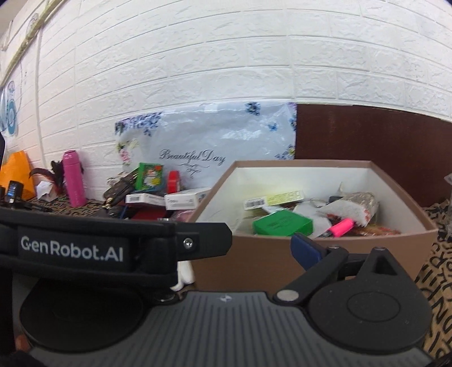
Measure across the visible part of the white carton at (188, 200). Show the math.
Physical span ≈ 3.9 cm
Edge pixels: (187, 190), (189, 209)
Span in the image = √((189 − 187)² + (209 − 190)²) = 19 px
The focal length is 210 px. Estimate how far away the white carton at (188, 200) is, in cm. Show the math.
Distance from the camera = focal length × physical span ÷ span in the image = 210 × 3.9 ÷ 19 = 43.1 cm
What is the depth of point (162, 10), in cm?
40.1
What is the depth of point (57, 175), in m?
0.605
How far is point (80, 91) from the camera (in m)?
0.536
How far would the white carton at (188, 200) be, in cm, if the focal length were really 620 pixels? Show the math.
Distance from the camera = focal length × physical span ÷ span in the image = 620 × 3.9 ÷ 19 = 127.3 cm
